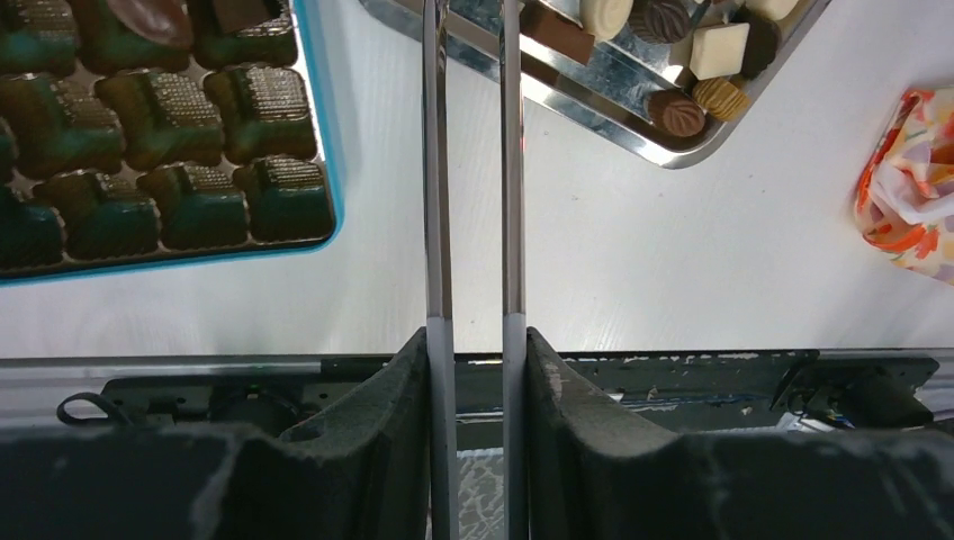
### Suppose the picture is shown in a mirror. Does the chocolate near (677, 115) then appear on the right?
no

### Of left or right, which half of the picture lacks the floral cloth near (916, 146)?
left

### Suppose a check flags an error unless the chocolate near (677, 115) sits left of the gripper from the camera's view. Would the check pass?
no

